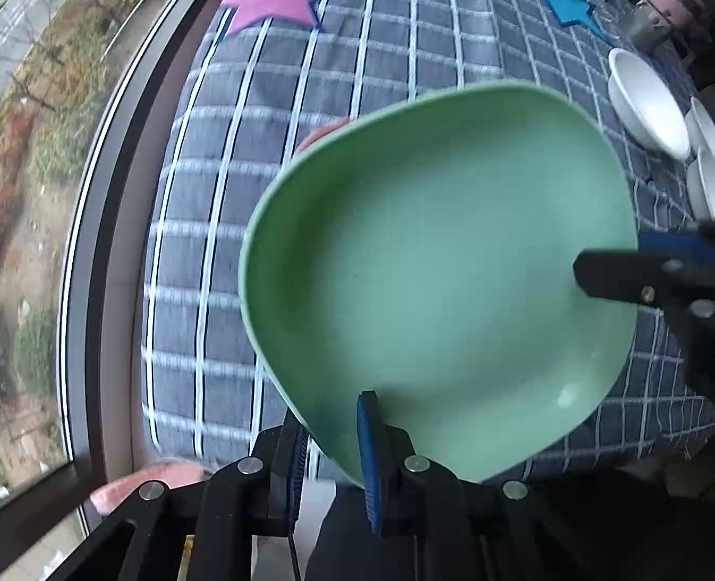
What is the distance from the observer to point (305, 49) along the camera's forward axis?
0.18m

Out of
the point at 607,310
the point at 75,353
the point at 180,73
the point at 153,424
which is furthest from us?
the point at 180,73

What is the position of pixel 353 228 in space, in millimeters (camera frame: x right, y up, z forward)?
(-1, 21, 106)

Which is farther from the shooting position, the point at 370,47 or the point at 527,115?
the point at 370,47

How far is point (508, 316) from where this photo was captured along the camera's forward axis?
0.392 ft

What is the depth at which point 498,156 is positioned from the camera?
100 millimetres

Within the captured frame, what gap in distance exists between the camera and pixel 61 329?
0.50 metres

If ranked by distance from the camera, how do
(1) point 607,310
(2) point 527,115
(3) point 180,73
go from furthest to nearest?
(3) point 180,73 → (1) point 607,310 → (2) point 527,115

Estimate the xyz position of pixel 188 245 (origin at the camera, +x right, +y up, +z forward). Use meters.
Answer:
(-0.098, 0.028, 0.171)

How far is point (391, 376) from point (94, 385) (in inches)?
29.45

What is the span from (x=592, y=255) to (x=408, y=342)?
0.08m

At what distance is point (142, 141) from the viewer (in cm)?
57.7

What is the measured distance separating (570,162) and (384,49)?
0.547ft

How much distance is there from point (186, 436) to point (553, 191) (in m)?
0.23

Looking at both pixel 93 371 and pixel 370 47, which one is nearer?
pixel 370 47

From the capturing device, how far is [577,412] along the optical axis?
12.2 centimetres

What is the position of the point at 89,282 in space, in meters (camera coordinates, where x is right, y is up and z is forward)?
(-0.550, 0.030, 0.508)

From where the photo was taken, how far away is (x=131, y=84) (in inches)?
20.20

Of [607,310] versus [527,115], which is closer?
[527,115]

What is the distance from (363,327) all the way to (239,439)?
0.12m

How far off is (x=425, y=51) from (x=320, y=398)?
9.41 inches

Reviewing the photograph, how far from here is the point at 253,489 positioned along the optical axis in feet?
0.21

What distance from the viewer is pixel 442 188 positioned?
0.342ft
